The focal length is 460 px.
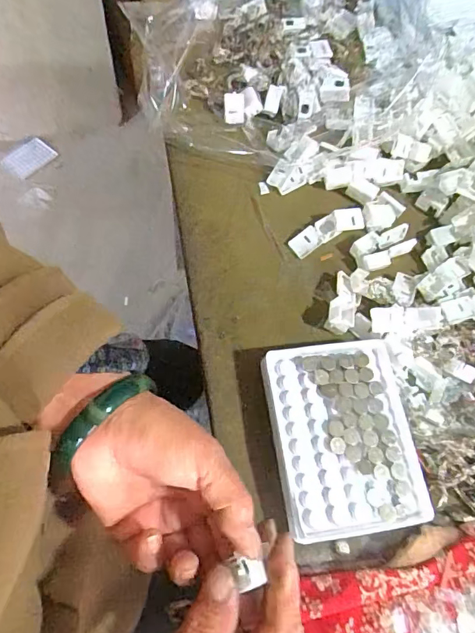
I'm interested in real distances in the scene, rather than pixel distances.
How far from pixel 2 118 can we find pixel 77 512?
115.6 cm

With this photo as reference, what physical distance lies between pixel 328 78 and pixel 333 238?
0.526 feet

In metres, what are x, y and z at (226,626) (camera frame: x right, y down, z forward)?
(-0.005, 0.150, 0.221)

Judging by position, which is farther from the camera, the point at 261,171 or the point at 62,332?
the point at 261,171

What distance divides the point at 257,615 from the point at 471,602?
15.2cm

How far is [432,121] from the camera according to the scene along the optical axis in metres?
0.438

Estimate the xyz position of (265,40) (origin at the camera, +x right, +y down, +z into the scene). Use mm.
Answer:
(28, -273, 453)

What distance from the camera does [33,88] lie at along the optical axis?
1.123m

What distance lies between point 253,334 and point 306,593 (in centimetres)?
18.4

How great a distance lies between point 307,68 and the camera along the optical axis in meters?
0.472

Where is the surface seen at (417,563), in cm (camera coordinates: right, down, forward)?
(11.6, 16.0, 29.6)

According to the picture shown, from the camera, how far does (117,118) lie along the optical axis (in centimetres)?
122.9

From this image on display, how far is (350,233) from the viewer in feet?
1.352

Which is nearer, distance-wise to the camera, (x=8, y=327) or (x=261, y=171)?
(x=8, y=327)

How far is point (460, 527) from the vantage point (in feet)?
1.052

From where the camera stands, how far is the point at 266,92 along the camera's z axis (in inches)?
17.74

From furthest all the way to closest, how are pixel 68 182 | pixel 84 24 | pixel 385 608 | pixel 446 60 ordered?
1. pixel 68 182
2. pixel 84 24
3. pixel 446 60
4. pixel 385 608

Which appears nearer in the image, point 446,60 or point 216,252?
point 216,252

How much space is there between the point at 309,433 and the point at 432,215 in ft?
0.814

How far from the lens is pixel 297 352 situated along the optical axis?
1.126ft

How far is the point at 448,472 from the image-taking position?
33.1cm

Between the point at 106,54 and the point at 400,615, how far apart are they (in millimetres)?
1212

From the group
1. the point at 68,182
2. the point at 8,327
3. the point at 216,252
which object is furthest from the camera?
the point at 68,182
